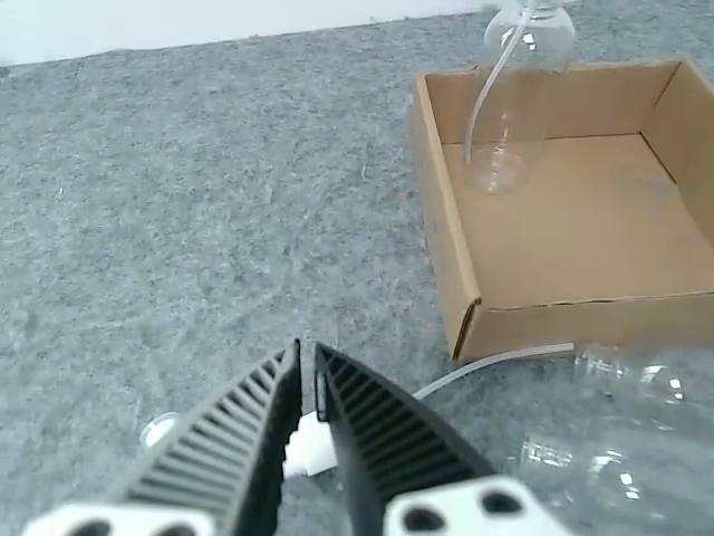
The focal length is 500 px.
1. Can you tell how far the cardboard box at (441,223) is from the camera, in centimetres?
Maybe 24.7 centimetres.
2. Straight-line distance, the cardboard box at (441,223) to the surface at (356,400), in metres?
It's about 0.154 metres.
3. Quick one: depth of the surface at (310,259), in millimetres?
Roughly 281 millimetres from the viewpoint.
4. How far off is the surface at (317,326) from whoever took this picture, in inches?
The depth is 10.0 inches.
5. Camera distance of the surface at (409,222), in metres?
Around 0.295 metres.
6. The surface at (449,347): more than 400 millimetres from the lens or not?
No
